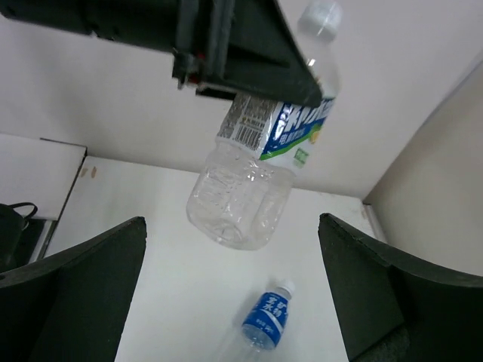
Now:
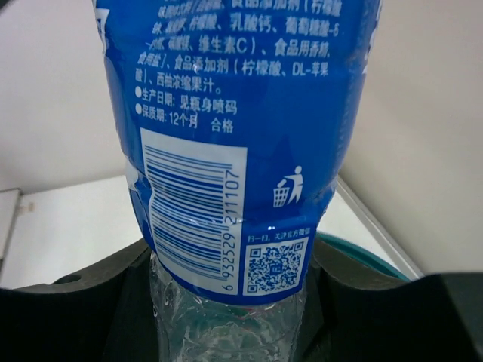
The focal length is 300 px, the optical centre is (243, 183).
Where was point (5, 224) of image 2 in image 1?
[64, 183]
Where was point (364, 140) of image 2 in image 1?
[436, 233]
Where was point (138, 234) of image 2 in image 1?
[190, 245]
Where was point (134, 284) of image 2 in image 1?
on the gripper
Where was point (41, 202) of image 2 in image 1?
[101, 171]
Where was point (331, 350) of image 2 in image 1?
on the gripper
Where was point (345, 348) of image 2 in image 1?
on the gripper
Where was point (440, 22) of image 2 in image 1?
out of view
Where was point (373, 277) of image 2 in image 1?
on the gripper
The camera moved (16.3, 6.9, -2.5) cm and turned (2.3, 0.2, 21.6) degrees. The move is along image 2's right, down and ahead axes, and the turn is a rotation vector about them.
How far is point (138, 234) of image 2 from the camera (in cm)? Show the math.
Match in image 1: (190, 245)
Lens distortion: small
Corrected for the turn = (190, 245) rotated by (-2.3, -0.2, -21.6) degrees = (217, 273)
Shift in x = 217 - 138 = 79 px
Pixels from centre = 217 - 243 = -26 px
Depth = (focal length × move right - pixels from centre × move ahead) / shift = (300 × 16.3 - (-26) × (-2.5)) / 79 = (4890 - 65) / 79 = 4825 / 79 = 61.1 cm
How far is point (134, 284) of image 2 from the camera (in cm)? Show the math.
Match in image 1: it moves with the camera, so can't triangulate
Depth by eye ≈ 8.2 cm
